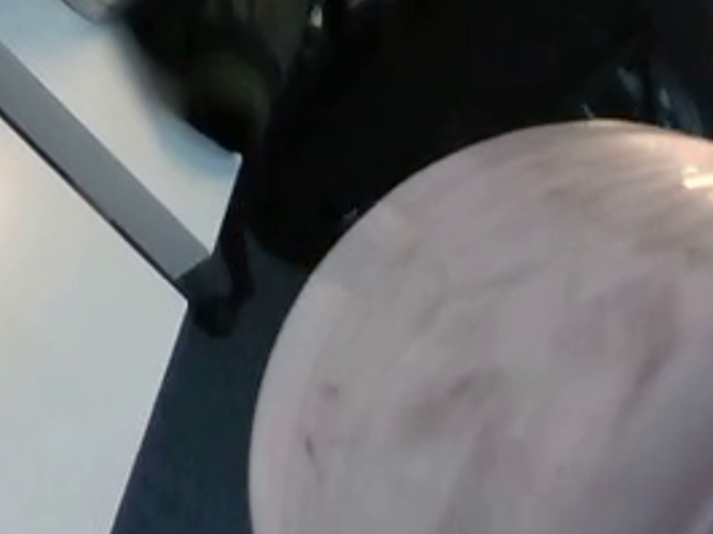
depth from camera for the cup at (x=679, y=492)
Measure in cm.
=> 10.4
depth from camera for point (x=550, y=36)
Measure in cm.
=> 185.5
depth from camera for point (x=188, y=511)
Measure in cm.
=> 211.1
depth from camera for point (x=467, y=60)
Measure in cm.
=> 187.2
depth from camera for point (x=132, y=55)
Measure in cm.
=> 98.8
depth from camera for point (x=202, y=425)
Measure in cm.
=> 220.8
